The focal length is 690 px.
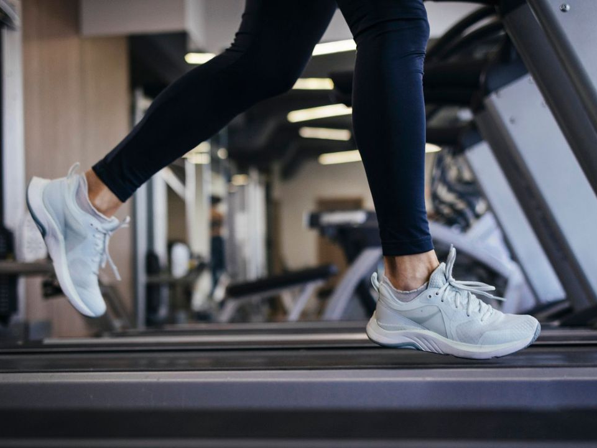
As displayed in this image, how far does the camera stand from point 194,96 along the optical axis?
3.89 feet

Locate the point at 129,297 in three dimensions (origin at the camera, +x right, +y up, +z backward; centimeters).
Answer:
(-119, -52, -489)

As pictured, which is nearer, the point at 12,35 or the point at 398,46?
the point at 398,46

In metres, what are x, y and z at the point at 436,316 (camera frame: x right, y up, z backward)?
(0.21, -0.14, -1.01)

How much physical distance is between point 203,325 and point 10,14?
155cm

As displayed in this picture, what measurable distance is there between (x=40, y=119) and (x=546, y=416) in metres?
3.00

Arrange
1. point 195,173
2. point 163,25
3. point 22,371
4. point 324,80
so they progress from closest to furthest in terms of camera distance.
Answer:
1. point 22,371
2. point 324,80
3. point 163,25
4. point 195,173

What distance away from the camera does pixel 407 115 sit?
38.3 inches

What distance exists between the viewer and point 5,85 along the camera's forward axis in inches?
114

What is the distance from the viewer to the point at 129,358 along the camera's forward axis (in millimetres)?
1245

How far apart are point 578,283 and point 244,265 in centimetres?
833

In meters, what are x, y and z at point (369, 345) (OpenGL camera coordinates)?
(0.14, -0.25, -1.39)

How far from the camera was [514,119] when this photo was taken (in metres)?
2.23

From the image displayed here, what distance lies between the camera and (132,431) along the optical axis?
0.85 meters

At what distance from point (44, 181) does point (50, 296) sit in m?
0.94

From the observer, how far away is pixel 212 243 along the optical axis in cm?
813

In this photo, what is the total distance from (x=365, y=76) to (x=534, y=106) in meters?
1.45

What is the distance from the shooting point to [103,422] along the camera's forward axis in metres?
0.88

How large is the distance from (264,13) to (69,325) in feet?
9.65

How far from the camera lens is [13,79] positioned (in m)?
2.93

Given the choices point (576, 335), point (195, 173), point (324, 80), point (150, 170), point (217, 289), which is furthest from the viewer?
point (217, 289)

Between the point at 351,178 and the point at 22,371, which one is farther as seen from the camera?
the point at 351,178

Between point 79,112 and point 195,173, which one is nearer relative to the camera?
point 79,112
